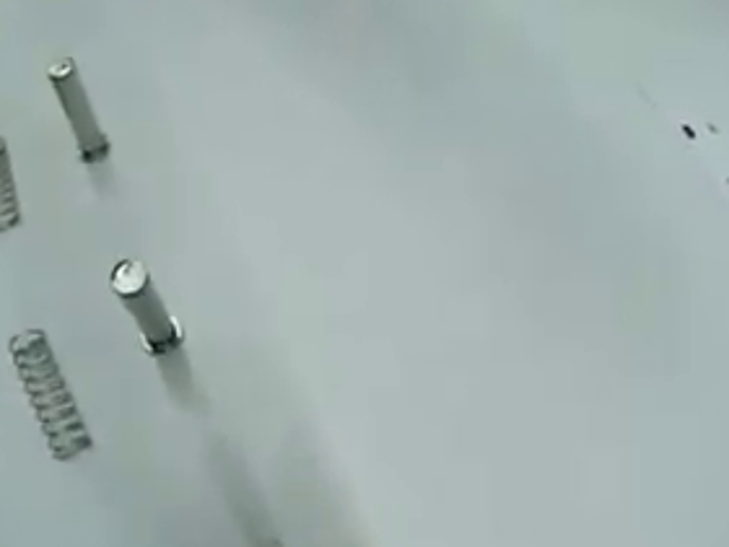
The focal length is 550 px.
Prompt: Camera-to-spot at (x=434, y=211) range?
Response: Depth: 9.7 inches.

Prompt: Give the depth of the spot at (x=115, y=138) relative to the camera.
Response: I'd say 9.3 inches.

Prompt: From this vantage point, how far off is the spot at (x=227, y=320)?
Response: Somewhere near 8.2 inches.

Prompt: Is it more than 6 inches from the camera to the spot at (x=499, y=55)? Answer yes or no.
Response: Yes.

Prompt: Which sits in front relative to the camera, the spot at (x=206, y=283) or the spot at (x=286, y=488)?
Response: The spot at (x=286, y=488) is in front.

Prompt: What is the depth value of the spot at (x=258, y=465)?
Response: Looks like 7.3 inches.

